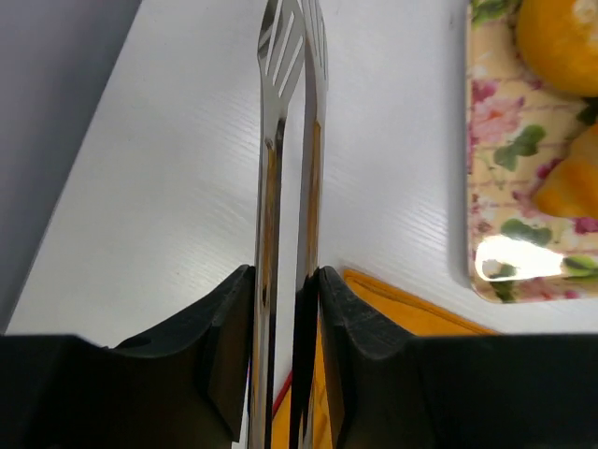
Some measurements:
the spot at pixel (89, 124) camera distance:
256 mm
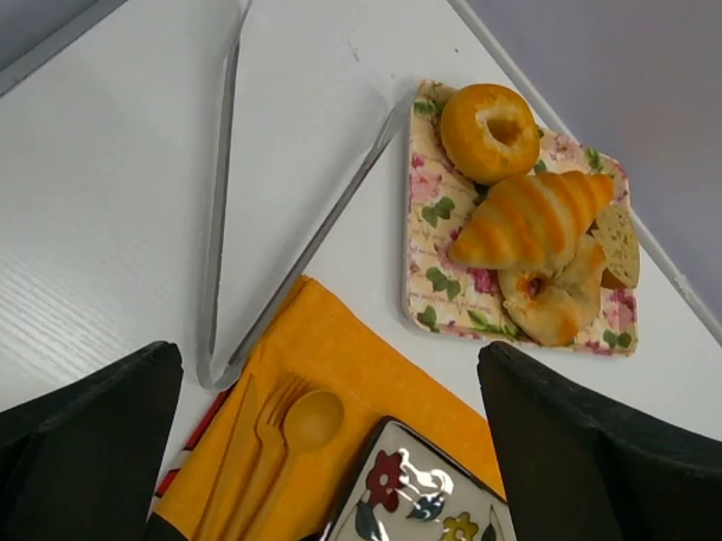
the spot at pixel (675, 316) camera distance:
629 mm
